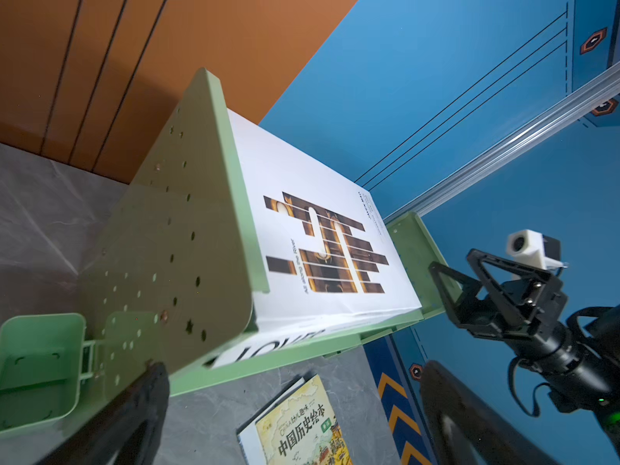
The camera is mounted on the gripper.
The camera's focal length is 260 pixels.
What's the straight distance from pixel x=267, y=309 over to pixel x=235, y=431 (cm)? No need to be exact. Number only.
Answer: 40
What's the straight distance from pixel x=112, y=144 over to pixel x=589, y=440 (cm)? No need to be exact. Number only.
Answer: 106
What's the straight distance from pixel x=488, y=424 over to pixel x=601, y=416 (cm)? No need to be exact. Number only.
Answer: 38
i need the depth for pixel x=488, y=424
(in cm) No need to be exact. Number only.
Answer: 7
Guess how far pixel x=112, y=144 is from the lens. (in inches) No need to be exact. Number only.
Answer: 18
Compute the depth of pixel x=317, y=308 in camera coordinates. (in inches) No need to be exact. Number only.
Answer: 7
